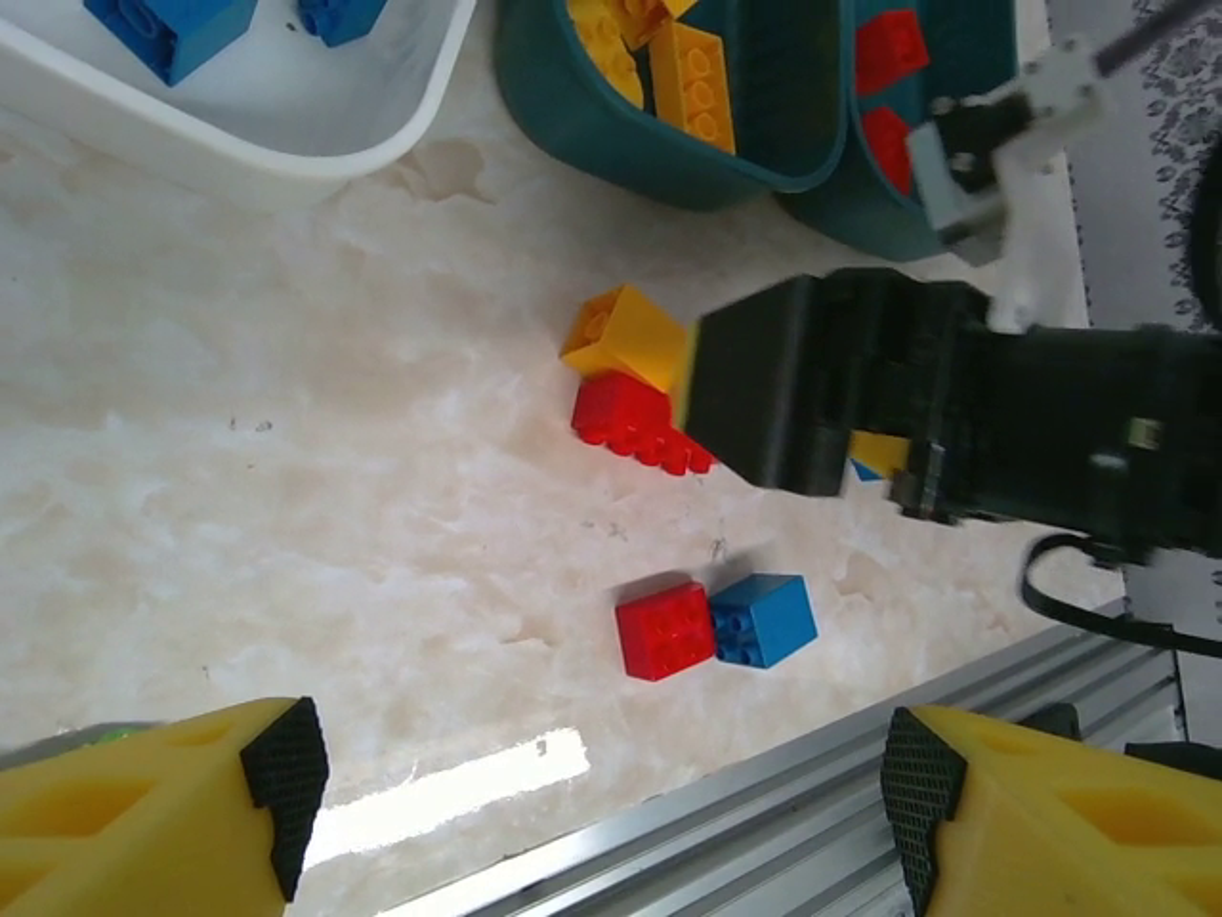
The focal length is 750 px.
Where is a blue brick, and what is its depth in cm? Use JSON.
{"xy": [176, 37], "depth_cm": 22.8}
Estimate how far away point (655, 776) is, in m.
0.34
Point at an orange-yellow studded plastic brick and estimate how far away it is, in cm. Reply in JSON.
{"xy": [684, 56], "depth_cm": 35.8}
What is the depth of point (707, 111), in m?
0.37
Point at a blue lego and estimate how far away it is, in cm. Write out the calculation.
Position in the image: (760, 616)
Opposite edges: (715, 627), (811, 615)
Span in pixels = √((811 - 715)² + (627 - 615)²) = 97 px
Real span ≈ 4.7 cm
Distance from the camera = focal length × real span / span in pixels = 750 × 4.7 / 97 = 36.3 cm
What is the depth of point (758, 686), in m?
0.38
